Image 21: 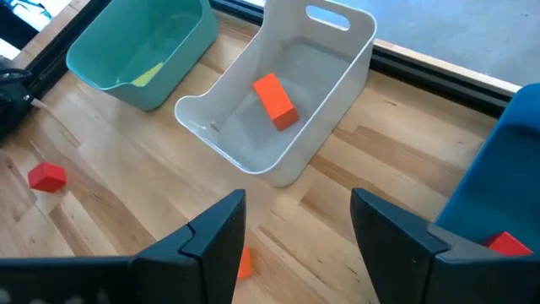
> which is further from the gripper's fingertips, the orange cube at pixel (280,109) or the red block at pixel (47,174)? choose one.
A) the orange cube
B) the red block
B
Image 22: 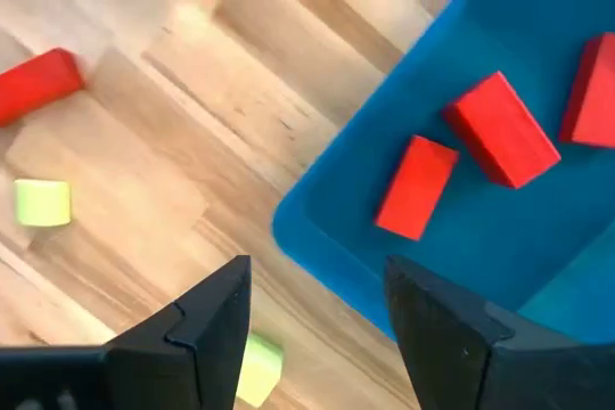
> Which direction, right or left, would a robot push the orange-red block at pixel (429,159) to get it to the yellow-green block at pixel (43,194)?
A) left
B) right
A
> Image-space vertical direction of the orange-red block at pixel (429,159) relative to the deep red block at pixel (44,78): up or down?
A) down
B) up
A
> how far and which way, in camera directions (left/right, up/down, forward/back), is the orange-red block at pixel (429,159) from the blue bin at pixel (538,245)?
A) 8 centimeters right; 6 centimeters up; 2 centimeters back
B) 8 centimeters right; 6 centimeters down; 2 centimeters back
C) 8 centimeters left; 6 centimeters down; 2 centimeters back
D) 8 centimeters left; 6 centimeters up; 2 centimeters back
D
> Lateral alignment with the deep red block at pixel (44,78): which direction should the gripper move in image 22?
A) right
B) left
B
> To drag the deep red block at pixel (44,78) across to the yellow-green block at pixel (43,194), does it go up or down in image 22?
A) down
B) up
A
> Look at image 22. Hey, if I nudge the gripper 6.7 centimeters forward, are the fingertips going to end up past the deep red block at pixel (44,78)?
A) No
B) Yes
A
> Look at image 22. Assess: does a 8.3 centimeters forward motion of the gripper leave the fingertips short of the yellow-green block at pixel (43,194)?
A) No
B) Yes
B
